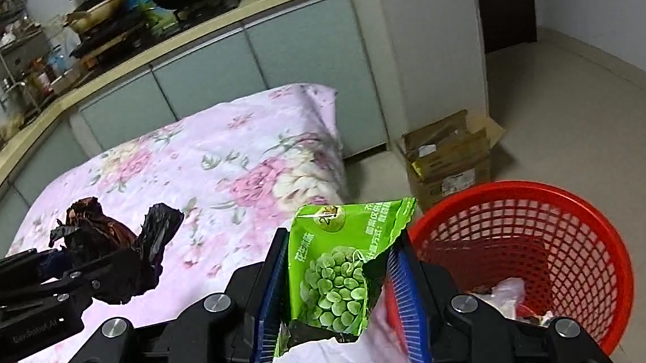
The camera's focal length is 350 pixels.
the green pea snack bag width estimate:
0.031 metres.
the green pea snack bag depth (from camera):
0.107 metres.
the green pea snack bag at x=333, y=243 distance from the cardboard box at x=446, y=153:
0.987 metres.
